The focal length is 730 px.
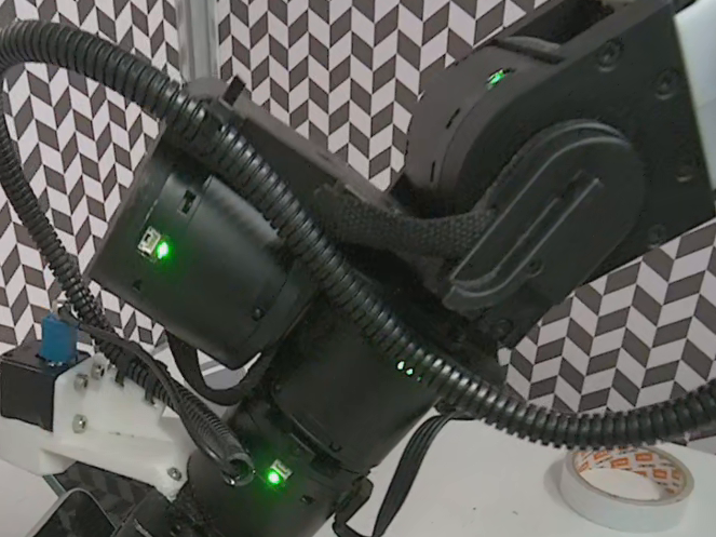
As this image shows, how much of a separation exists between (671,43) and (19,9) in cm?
62.2

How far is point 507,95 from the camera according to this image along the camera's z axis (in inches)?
8.82

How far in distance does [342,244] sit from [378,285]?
17mm

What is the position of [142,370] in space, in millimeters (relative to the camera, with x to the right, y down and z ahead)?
(-84, 37, 279)

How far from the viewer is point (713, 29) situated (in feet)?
0.723

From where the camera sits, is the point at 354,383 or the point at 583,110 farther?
the point at 354,383

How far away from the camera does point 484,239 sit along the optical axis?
217 mm

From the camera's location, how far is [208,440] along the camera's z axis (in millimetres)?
254

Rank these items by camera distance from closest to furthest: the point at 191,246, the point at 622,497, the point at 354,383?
the point at 191,246 → the point at 354,383 → the point at 622,497

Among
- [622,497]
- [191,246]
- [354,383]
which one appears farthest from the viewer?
[622,497]

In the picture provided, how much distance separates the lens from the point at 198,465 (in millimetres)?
263

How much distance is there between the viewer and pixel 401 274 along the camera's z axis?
0.770 feet

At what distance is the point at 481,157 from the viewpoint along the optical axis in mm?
224

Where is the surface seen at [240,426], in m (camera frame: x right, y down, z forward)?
(-0.041, 0.053, 0.256)

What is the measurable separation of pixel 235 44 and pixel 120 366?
64.6 cm

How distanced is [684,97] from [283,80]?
669mm

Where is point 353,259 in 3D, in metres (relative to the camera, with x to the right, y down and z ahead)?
(-0.002, -0.001, 0.231)

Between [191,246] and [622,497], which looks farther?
[622,497]

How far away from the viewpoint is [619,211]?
22.1 cm

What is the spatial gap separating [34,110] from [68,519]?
50.1 centimetres

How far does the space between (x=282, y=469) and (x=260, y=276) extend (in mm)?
69

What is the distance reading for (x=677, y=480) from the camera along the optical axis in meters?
0.620
